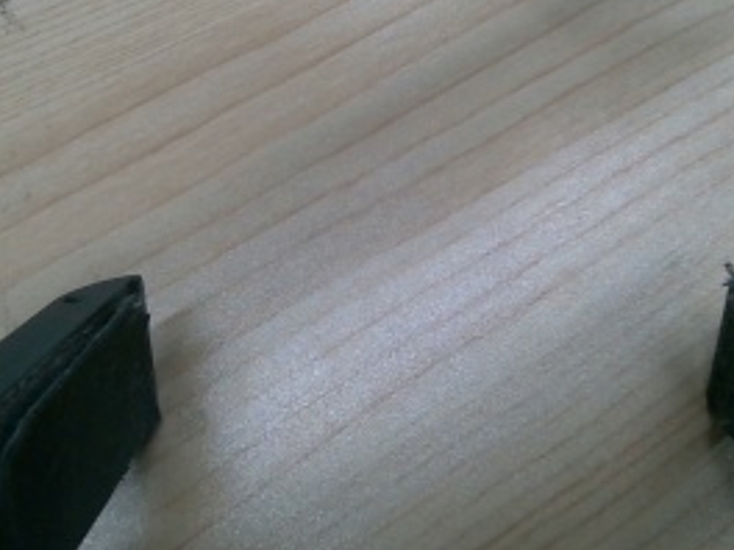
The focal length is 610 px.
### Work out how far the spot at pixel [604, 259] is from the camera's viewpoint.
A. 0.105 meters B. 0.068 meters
A

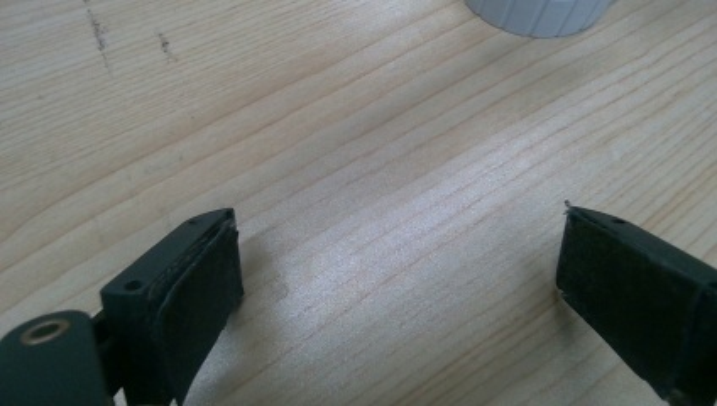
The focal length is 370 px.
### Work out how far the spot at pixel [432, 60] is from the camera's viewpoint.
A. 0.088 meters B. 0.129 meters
B

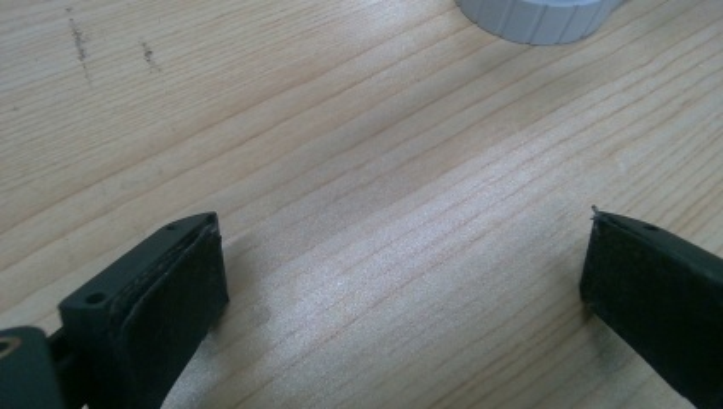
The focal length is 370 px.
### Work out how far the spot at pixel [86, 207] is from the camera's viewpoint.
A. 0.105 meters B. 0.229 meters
A

